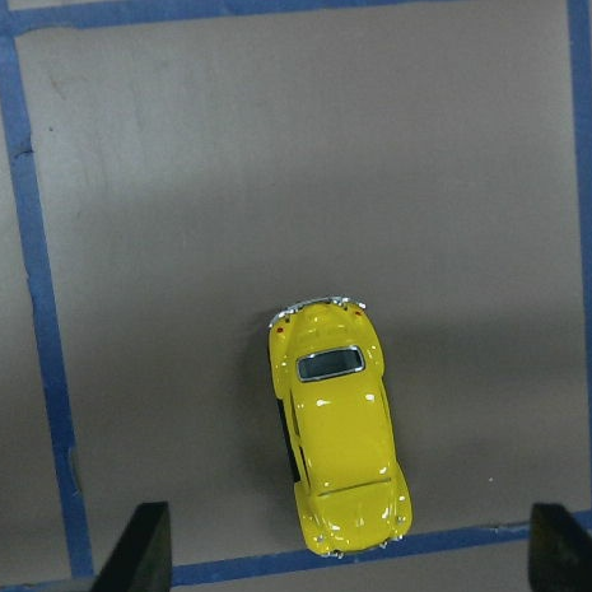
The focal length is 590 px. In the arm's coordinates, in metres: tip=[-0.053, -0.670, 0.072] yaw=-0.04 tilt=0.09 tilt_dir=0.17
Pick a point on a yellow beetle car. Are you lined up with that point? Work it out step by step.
Yellow beetle car: at (338, 430)
Going straight down, the gripper lands at: (317, 438)
Error right in the picture ≈ 0.008 m
Error up in the picture ≈ 0.002 m
Picture right, in the arm's axes = (cos(yaw), sin(yaw)) = (cos(-0.04), sin(-0.04)) = (0.999, -0.040)
Picture up, in the arm's axes = (-sin(yaw), cos(yaw)) = (0.040, 0.999)
Move = error right * picture right + error up * picture up = 0.008 * (0.999, -0.040) + 0.002 * (0.040, 0.999) = (0.008, 0.002) m
New position = tip + move = (-0.053, -0.670) + (0.008, 0.002) = (-0.045, -0.668) m
Distance to move = sqrt(0.008^2 + 0.002^2) = 0.008 m
Lined up (within 0.02 m)? 0.008 < 0.02, so yes
